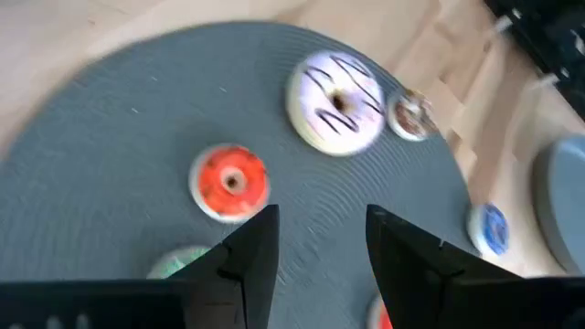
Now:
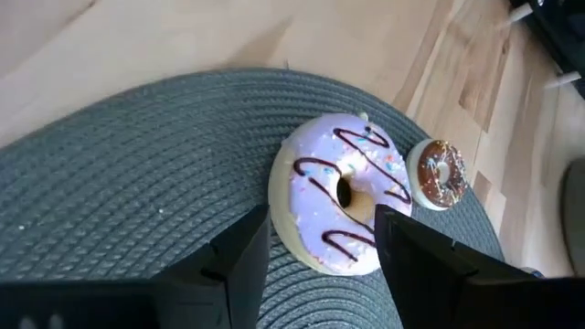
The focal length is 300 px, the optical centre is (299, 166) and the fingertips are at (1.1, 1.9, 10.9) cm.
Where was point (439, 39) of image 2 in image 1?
[425, 32]
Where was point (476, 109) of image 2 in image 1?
[455, 85]
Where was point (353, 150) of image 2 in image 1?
[344, 71]
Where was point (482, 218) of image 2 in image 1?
[451, 161]
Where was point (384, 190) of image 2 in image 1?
[362, 100]
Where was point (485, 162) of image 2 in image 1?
[459, 124]
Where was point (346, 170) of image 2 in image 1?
[338, 84]
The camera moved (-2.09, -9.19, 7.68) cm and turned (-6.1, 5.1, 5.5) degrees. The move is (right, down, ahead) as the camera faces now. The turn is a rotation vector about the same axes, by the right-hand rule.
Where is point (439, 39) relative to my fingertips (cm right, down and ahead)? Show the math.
Same point in image 1: (425, 32)
Lens distortion: small
Without the rotation = (425, 32) rotated by (6.1, -5.1, -5.5) degrees = (386, -14)
Shift in x = 386 - 439 = -53 px
Pixels from centre = 386 - 299 = 87 px
Depth = (focal length · move right - pixels from centre · move ahead) / shift = (300 · (-2.09) - 87 · 7.68) / (-53) = (-627 - 668.16) / (-53) = -1295.16 / (-53) = 24.4 cm
Right of the camera = (x - centre x) · depth / focal length = (439 - 299) · 24.4 / 300 = 11.4 cm
Down from the camera = (y - centre y) · depth / focal length = (39 - 166) · 24.4 / 300 = -10.3 cm
Offset = (right, down, depth) - fingertips = (11.4, -10.3, 24.4) - (1.1, 1.9, 10.9) = (10.3, -12.2, 13.5) cm
Between the fingers? no
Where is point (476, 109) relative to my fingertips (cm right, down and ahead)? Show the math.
Same point in image 1: (455, 85)
Lens distortion: small
Without the rotation = (455, 85) rotated by (6.1, -5.1, -5.5) degrees = (418, 40)
Shift in y = 40 - 109 = -69 px
Pixels from centre = 40 - 166 = -126 px
Depth = (focal length · move down - pixels from centre · move ahead) / shift = (300 · (-9.19) - (-126) · 7.68) / (-69) = (-2757 - (-967.68)) / (-69) = -1789.32 / (-69) = 25.9 cm
Right of the camera ≈ 15.5 cm
Down from the camera ≈ -5.0 cm
Offset = (right, down, depth) - fingertips = (15.5, -5.0, 25.9) - (1.1, 1.9, 10.9) = (14.4, -6.9, 15.0) cm
Between the fingers? no
